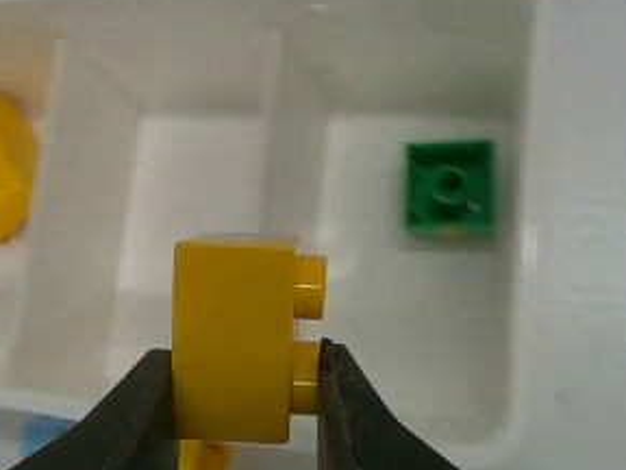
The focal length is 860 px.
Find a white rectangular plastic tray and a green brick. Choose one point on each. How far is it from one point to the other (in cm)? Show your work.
White rectangular plastic tray: at (229, 101), depth ≈ 35.6 cm
Green brick: at (446, 172), depth ≈ 30.1 cm
Gap across the image ≈ 8.6 cm
Depth gap = 35.6 - 30.1 = 5.5 cm
Distance = √(gap across the image² + depth gap²) = √(8.6² + 5.5²) = 10.2 cm
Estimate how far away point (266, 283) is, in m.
0.14
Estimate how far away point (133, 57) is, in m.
0.33
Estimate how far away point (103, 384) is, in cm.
35.4
